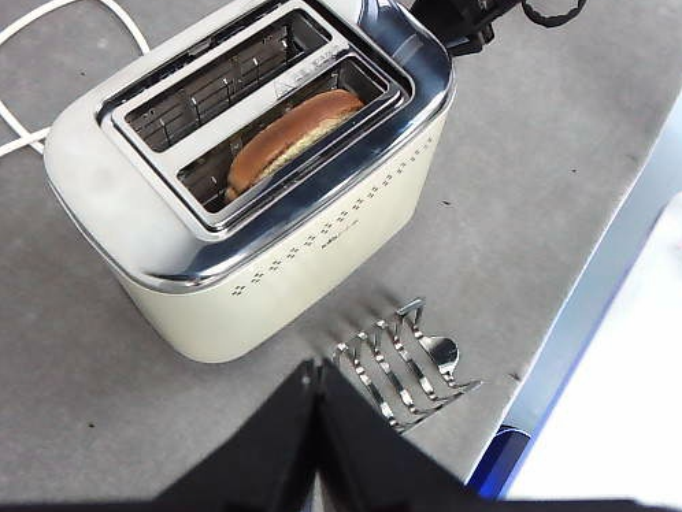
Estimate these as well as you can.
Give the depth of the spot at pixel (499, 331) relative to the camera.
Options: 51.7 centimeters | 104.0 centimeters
51.7 centimeters

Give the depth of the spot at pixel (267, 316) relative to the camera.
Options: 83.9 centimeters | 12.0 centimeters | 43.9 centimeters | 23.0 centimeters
43.9 centimeters

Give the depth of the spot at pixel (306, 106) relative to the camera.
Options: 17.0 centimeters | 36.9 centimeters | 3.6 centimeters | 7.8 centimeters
36.9 centimeters

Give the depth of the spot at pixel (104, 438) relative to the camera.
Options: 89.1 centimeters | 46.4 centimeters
46.4 centimeters

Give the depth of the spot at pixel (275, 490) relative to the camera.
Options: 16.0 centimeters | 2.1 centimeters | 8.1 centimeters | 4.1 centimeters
8.1 centimeters

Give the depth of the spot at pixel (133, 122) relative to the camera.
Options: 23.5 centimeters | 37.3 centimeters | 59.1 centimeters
37.3 centimeters

